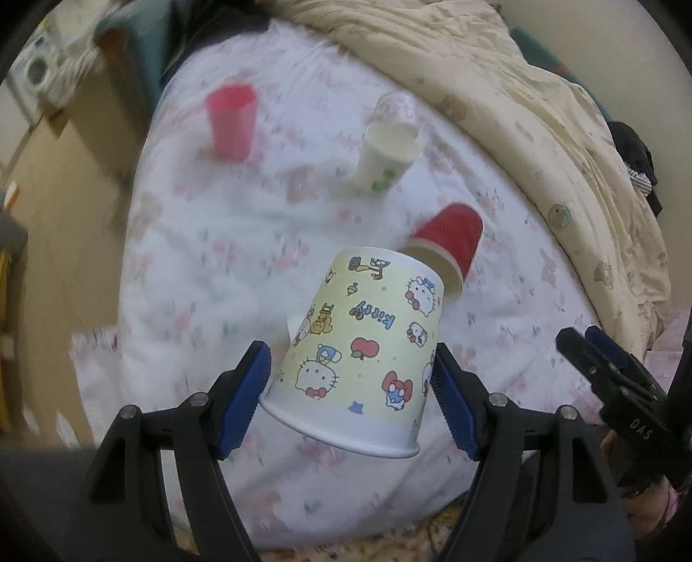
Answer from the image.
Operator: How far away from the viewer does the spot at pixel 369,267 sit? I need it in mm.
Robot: 99
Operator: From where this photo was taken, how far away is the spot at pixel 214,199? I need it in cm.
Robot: 27.9
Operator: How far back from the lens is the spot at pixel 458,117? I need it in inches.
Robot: 16.1
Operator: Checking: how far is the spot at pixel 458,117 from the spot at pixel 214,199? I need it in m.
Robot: 0.443
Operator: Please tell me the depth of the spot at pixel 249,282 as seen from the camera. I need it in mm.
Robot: 263
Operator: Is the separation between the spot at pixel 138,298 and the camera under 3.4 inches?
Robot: no
